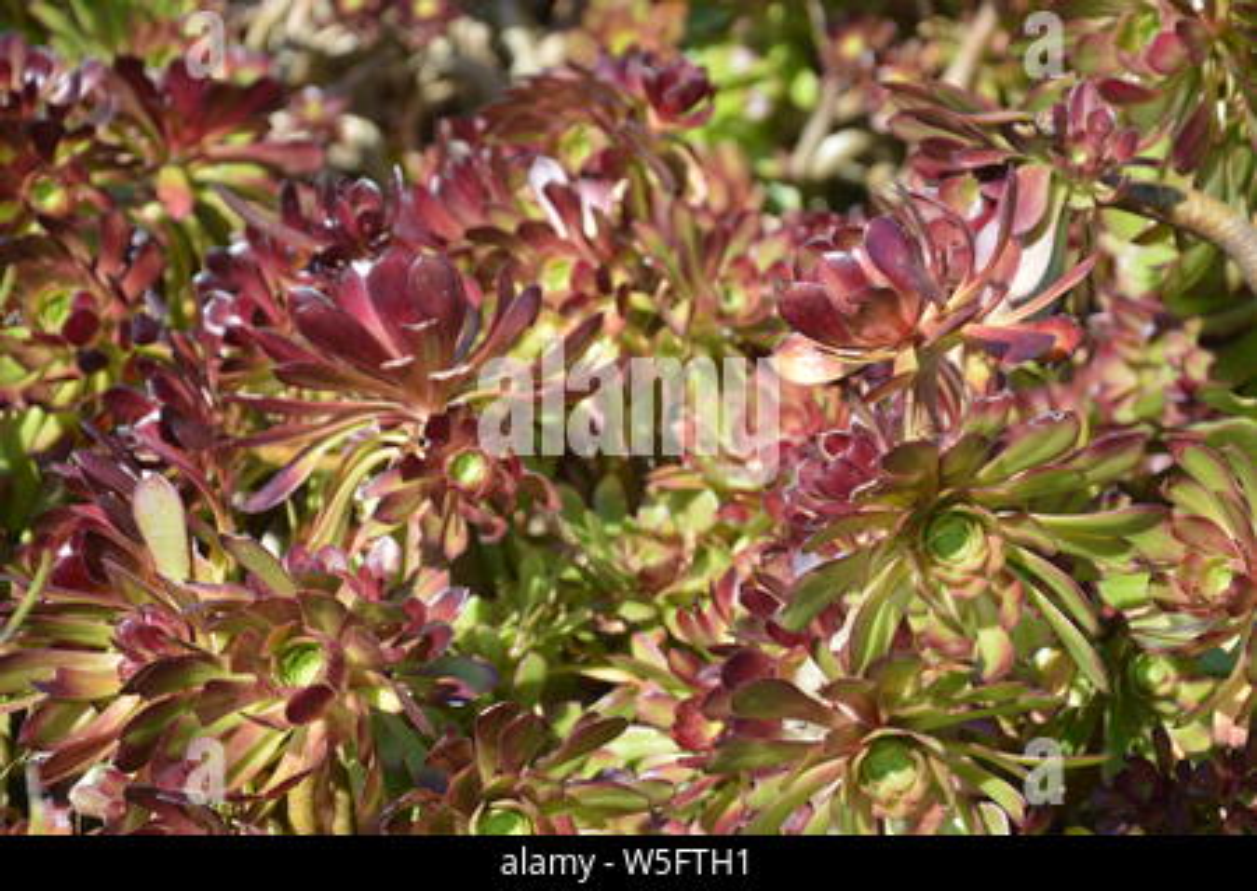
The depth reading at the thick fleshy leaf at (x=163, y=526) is 100.7 cm.
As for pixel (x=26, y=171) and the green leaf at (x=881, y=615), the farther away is pixel (x=26, y=171).
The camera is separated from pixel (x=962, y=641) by 97.0 cm.
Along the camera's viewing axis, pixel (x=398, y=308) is 99.1 cm out.
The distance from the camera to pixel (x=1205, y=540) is 99.6 cm.
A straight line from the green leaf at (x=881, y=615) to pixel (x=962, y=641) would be 4.1 cm long.
